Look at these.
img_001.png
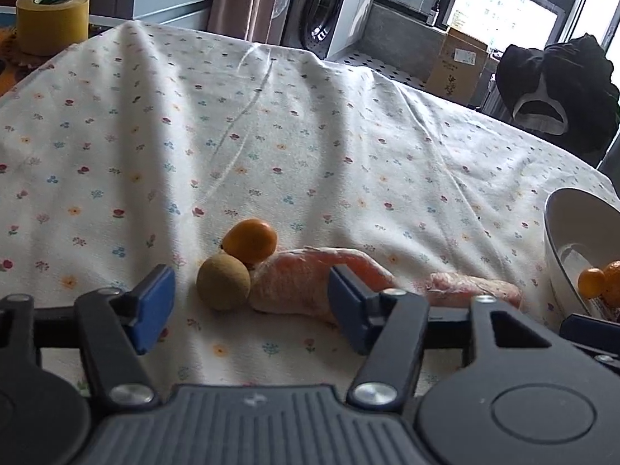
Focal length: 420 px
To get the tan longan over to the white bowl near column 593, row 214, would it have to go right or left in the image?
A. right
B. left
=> A
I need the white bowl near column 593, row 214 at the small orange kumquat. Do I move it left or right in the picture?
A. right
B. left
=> B
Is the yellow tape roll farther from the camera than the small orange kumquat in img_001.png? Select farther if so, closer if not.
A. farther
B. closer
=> A
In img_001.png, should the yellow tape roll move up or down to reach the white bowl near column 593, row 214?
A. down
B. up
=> A
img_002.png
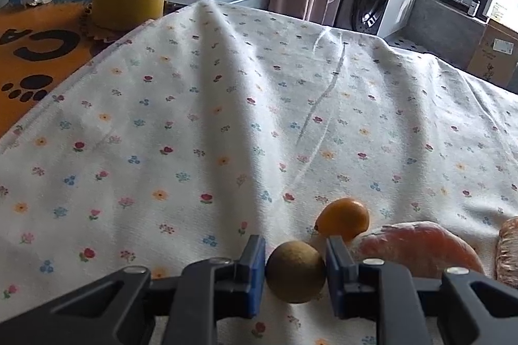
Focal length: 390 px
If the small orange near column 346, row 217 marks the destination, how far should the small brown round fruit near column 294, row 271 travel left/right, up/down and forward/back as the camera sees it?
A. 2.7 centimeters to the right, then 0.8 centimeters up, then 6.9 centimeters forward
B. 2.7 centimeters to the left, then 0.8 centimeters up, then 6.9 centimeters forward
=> A
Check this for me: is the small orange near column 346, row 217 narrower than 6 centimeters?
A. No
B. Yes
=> B
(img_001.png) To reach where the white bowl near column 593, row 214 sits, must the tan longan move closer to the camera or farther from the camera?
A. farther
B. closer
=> A
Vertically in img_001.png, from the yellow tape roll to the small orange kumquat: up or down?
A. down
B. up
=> A
